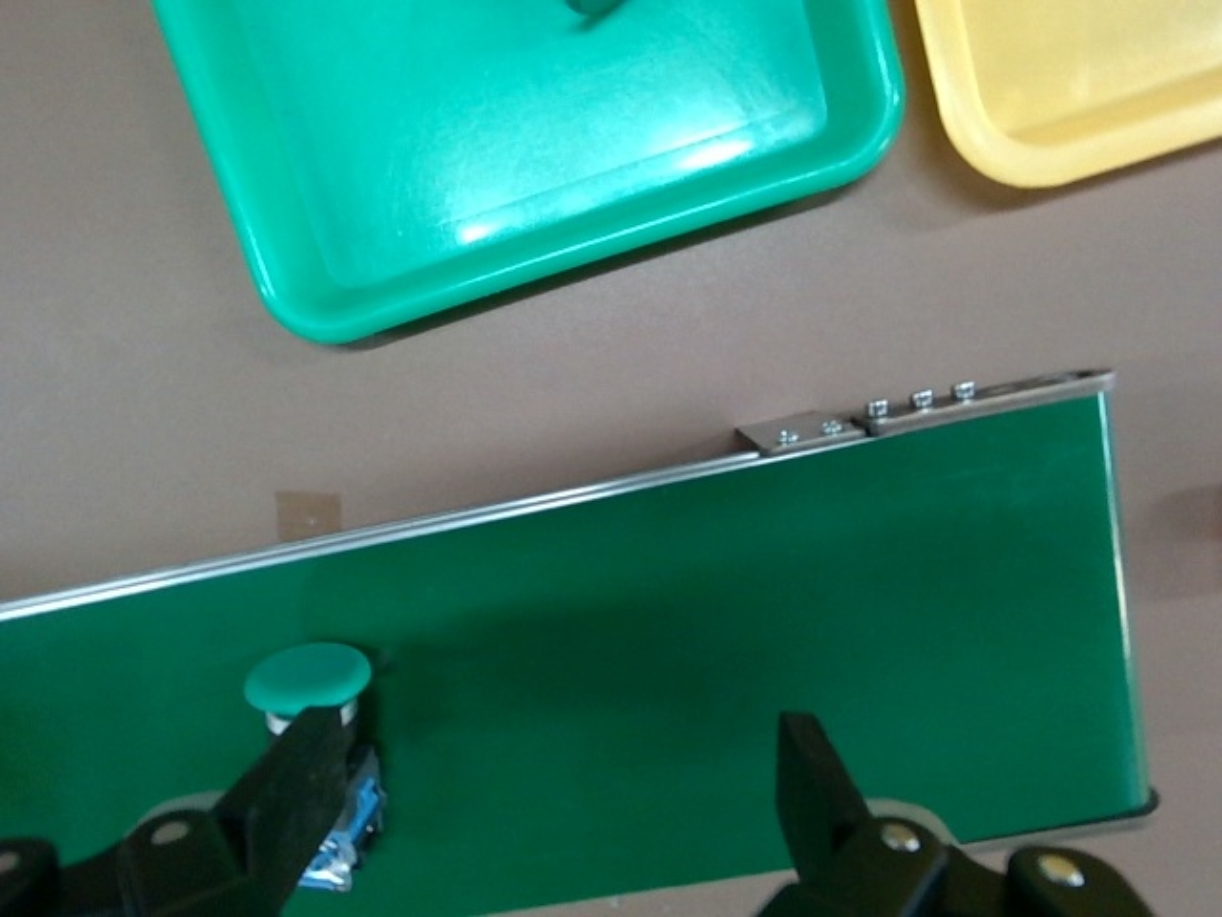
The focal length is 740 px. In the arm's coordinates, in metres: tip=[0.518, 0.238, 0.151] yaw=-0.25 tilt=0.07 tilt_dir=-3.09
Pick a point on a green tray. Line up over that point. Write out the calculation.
Green tray: at (422, 157)
Spot straight below the gripper: (597, 603)
Error right in the picture ≈ -0.073 m
Error up in the picture ≈ 0.164 m
Picture right, in the arm's axes = (cos(yaw), sin(yaw)) = (cos(-0.25), sin(-0.25)) = (0.969, -0.247)
Picture up, in the arm's axes = (-sin(yaw), cos(yaw)) = (0.247, 0.969)
Move = error right × picture right + error up × picture up = -0.073 × (0.969, -0.247) + 0.164 × (0.247, 0.969) = (-0.030, 0.177) m
New position = tip + move = (0.518, 0.238) + (-0.030, 0.177) = (0.488, 0.415) m
Length of the move = √((-0.030)² + 0.177²) = 0.180 m
Lined up before the move (within 0.02 m)? 0.180 ≥ 0.02, so no
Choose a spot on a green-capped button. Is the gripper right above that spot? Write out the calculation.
Green-capped button: at (302, 677)
Spot straight below the gripper: (597, 603)
Error right in the picture ≈ -0.099 m
Error up in the picture ≈ -0.022 m
Picture right, in the arm's axes = (cos(yaw), sin(yaw)) = (cos(-0.25), sin(-0.25)) = (0.969, -0.247)
Picture up, in the arm's axes = (-sin(yaw), cos(yaw)) = (0.247, 0.969)
Move = error right × picture right + error up × picture up = -0.099 × (0.969, -0.247) + (-0.022) × (0.247, 0.969) = (-0.101, 0.003) m
New position = tip + move = (0.518, 0.238) + (-0.101, 0.003) = (0.417, 0.241) m
Length of the move = √((-0.101)² + 0.003²) = 0.101 m
Lined up (within 0.02 m)? 0.101 ≥ 0.02, so no
